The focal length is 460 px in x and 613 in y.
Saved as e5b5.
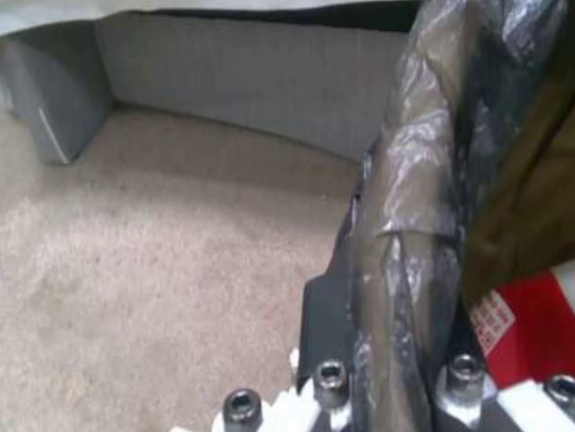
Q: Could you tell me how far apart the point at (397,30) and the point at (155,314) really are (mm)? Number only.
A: 392
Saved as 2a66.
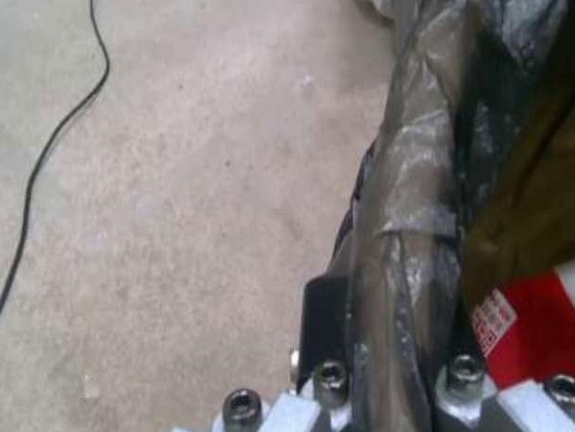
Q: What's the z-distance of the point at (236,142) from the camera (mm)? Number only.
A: 781
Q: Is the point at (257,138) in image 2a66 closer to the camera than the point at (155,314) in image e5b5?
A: No
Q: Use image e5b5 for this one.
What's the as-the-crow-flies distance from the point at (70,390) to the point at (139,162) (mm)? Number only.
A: 323
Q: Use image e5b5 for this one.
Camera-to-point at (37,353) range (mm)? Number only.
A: 574
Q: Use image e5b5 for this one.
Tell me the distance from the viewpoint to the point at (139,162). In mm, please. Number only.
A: 777
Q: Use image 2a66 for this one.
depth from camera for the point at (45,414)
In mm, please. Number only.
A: 528
